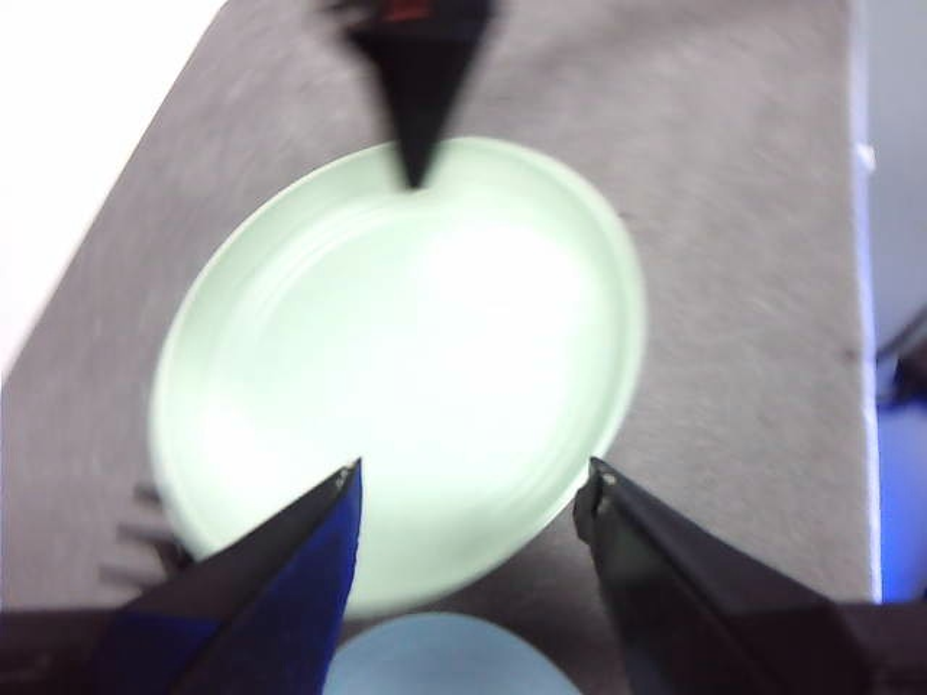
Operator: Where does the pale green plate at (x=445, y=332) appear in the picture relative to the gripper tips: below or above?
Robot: Above
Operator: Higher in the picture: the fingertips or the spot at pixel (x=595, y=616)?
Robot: The fingertips
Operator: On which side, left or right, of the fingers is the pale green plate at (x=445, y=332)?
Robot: Left
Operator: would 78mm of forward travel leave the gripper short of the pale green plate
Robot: Yes
